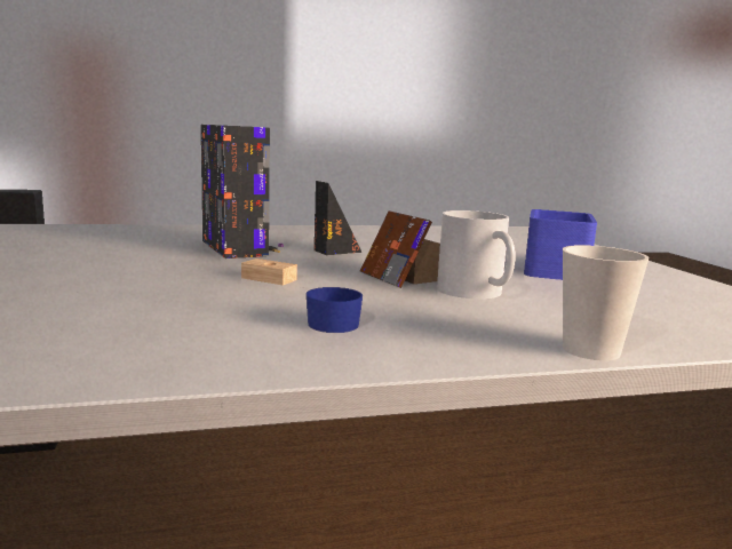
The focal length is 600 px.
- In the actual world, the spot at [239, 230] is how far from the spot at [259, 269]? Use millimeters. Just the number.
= 153
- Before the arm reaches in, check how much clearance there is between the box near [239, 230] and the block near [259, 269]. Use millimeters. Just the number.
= 105
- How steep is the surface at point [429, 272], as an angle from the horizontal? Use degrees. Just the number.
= 90
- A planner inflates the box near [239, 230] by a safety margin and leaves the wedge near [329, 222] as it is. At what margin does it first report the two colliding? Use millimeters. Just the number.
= 88
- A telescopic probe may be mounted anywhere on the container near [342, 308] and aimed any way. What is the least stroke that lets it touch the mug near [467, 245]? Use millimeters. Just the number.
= 171
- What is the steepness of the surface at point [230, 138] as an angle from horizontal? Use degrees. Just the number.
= 90
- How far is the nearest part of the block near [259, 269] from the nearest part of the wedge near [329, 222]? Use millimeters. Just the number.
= 170
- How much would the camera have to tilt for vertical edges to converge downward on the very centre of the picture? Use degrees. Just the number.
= 77
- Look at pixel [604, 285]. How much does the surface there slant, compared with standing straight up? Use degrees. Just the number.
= 7
